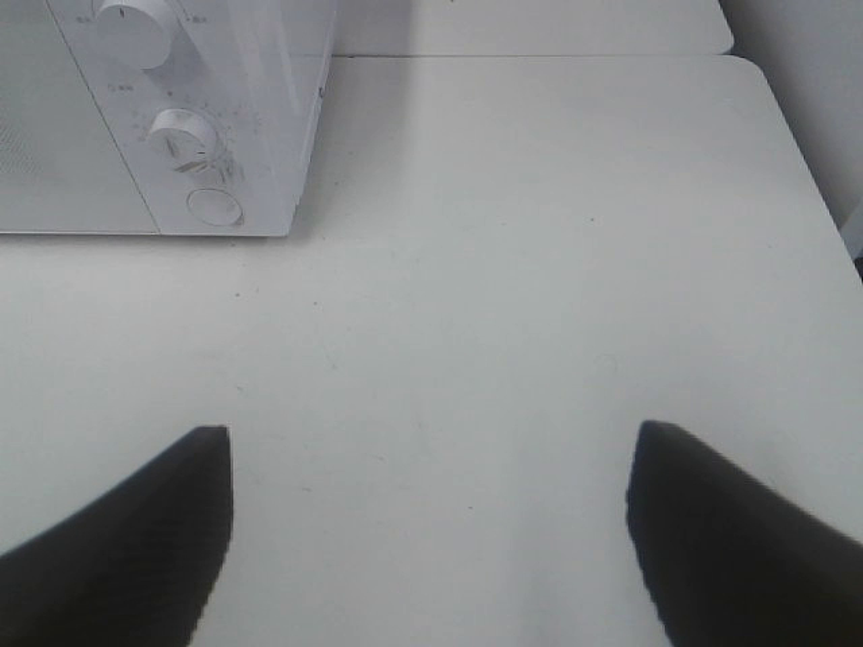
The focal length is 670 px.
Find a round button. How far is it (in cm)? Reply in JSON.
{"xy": [217, 208], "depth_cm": 46.0}
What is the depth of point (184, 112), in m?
0.394
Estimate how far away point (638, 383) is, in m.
0.421
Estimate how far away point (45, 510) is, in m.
0.379
